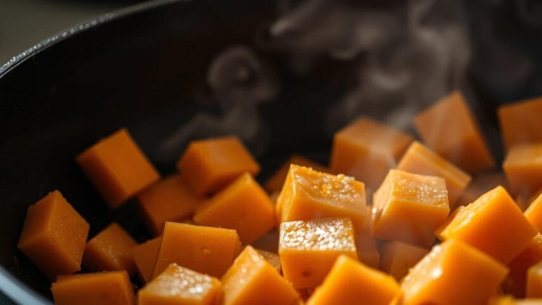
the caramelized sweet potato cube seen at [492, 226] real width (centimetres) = 2.1
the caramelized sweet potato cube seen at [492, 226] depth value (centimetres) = 33.7
